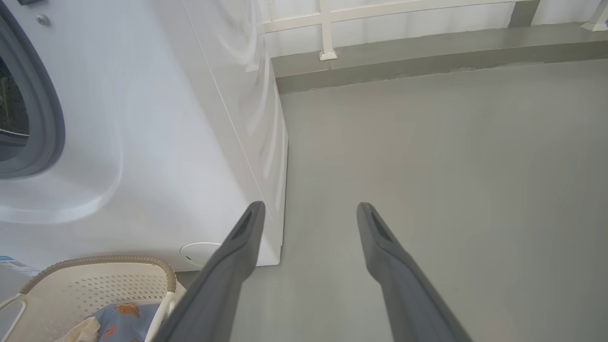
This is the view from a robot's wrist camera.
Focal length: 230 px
| depth of the white rail post at pixel x=326, y=33 (cm) | 80.9 |
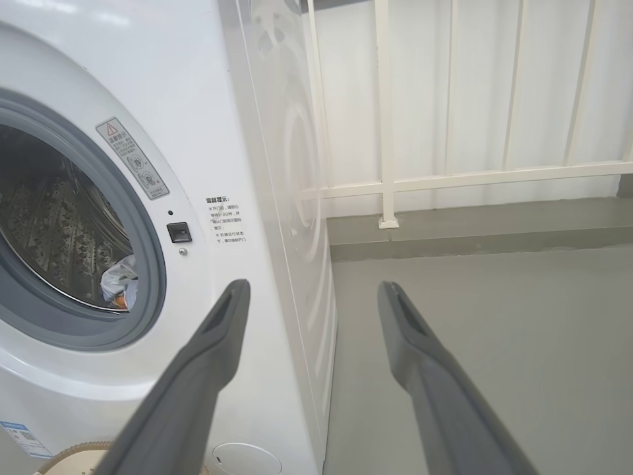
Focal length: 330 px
| depth of the white railing at pixel x=486, y=177 (cm) | 96.0 |
